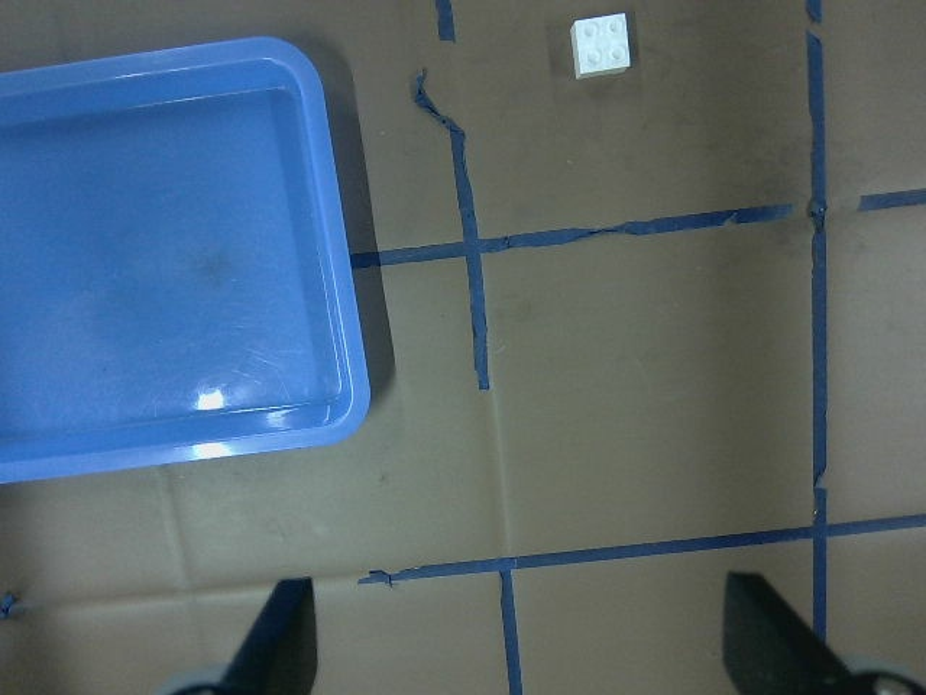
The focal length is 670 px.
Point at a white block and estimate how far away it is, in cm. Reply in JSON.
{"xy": [599, 36], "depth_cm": 41.9}
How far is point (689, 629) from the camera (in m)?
0.524
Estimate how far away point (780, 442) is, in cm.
49.3
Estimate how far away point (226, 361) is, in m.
0.483
